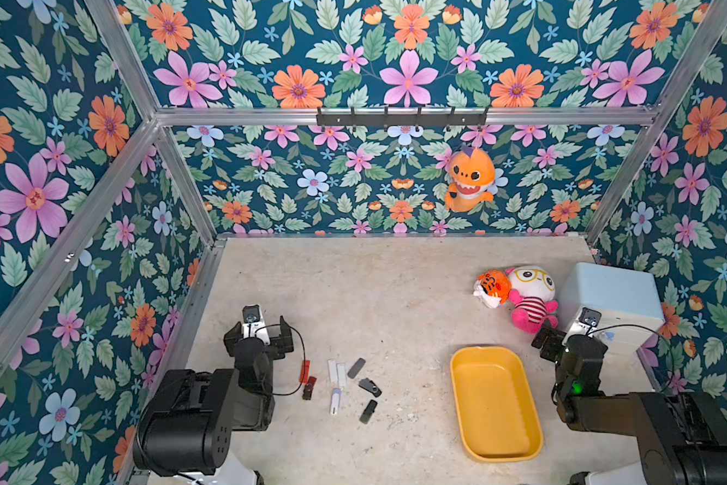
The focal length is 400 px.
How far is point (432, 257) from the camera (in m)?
1.186
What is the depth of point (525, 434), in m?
0.853
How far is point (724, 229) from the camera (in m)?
0.797
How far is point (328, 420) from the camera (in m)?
0.878
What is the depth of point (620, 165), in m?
1.070
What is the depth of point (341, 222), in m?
1.233
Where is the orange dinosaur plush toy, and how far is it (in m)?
(472, 173), 0.983 m
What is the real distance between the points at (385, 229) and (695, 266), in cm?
78.2
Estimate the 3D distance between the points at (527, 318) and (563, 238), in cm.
39.7
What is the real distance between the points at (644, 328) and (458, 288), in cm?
45.7
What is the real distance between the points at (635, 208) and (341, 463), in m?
0.981
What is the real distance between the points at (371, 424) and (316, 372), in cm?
18.0
